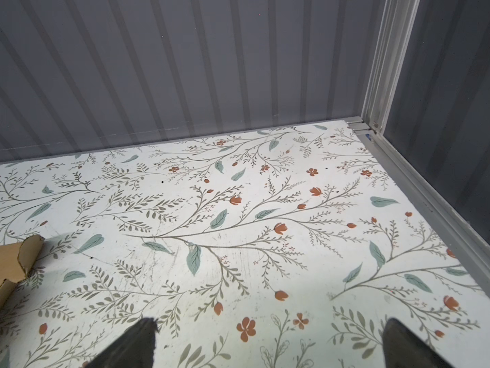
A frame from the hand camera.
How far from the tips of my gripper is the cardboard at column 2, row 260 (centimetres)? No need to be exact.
32
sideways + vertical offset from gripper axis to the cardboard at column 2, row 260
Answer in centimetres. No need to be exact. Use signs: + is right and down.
-28, 8
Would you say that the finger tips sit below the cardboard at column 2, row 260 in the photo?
yes
